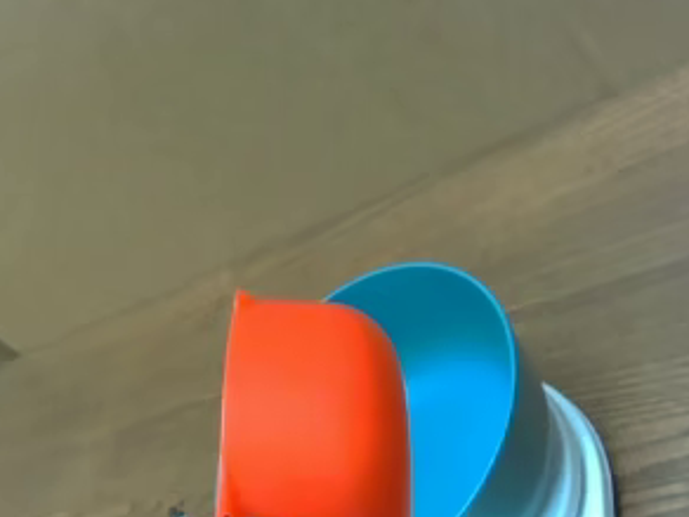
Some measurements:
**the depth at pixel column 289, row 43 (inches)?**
21.5

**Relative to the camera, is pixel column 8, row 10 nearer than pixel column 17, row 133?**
Yes.

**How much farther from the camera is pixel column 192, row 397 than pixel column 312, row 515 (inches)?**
21.5

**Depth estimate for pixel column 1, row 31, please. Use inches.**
22.8

